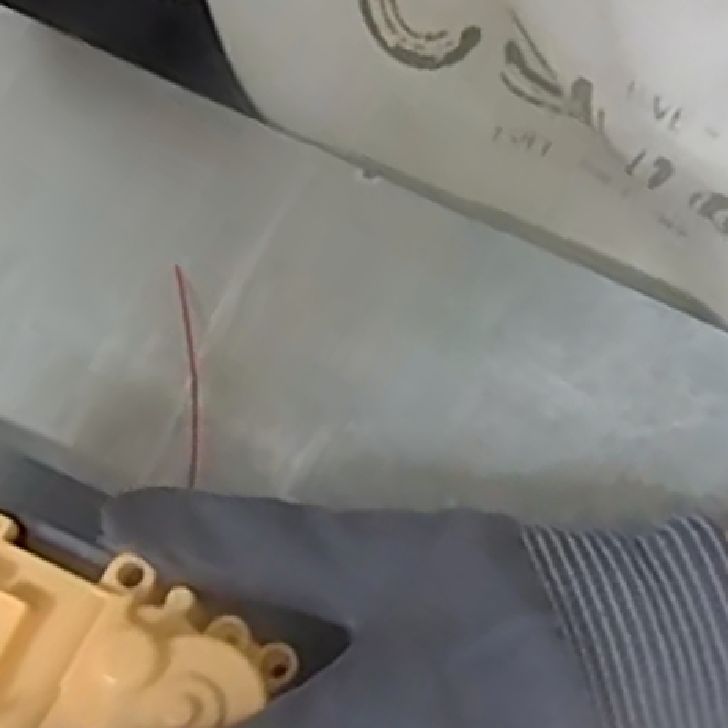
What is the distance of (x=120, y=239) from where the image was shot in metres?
0.329

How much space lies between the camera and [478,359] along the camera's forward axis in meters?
0.305

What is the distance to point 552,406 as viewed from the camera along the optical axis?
299 mm

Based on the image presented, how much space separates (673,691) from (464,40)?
0.170 meters

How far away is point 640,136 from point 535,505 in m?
0.087

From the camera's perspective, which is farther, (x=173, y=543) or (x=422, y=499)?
(x=422, y=499)

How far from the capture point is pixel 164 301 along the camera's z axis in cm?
32.1

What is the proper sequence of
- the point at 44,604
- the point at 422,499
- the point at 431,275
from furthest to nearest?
the point at 431,275
the point at 422,499
the point at 44,604

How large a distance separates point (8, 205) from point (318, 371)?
0.323 feet

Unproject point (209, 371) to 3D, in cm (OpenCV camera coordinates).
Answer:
(-3.8, 0.2, 30.6)

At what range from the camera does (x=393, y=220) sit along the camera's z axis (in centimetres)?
32.6

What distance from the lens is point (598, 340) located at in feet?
1.004

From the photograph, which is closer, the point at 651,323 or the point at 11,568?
the point at 11,568

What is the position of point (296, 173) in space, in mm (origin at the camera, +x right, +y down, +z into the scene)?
(-18, -51, 335)

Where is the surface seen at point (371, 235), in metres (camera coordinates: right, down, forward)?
(0.002, -0.033, 0.324)

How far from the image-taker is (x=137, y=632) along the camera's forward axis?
21.1 cm

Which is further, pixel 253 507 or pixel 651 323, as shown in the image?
pixel 651 323

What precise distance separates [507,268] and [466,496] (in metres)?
0.064

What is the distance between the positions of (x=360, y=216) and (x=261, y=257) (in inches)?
1.11

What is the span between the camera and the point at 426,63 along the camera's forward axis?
0.318 metres

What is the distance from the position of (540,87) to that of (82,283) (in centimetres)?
12.7

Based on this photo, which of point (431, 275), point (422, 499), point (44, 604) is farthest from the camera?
point (431, 275)

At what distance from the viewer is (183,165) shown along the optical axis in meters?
0.337
